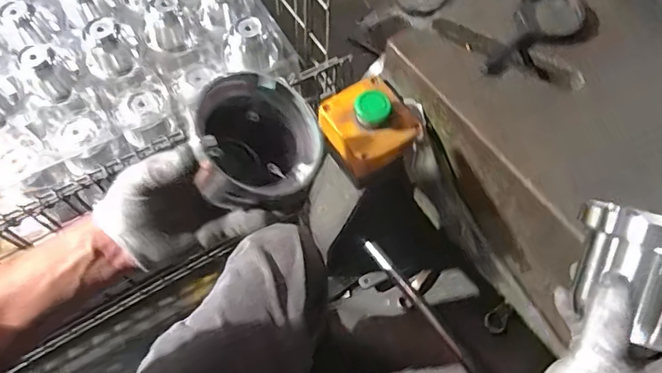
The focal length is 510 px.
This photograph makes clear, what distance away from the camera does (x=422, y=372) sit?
107.4cm

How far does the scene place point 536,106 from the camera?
0.45m

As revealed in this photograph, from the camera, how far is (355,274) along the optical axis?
3.747 ft

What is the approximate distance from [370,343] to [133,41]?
0.77 metres

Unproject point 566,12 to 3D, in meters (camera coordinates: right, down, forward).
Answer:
(0.223, -0.164, 0.479)

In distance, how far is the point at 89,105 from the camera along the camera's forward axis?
83.4cm

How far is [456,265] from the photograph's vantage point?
1138mm

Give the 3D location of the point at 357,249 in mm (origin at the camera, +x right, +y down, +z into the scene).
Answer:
(59, 142, 1149)

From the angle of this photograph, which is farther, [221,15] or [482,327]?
[482,327]

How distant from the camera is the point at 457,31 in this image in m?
0.49

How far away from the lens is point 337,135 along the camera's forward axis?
0.48m

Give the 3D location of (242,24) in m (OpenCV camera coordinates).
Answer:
(-0.144, -0.263, 0.825)

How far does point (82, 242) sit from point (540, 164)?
1.290 feet

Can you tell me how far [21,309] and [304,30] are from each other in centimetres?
59.7

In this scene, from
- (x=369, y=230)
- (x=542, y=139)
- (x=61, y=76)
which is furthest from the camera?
(x=369, y=230)

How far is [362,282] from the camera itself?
1.12m

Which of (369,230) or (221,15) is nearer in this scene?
(221,15)

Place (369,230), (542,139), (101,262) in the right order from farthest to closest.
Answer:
(369,230), (542,139), (101,262)

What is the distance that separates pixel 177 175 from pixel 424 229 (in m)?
0.85

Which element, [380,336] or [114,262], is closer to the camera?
[114,262]

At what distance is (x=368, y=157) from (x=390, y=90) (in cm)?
7.8

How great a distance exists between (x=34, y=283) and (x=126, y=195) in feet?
0.36

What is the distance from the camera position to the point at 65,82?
0.82 metres
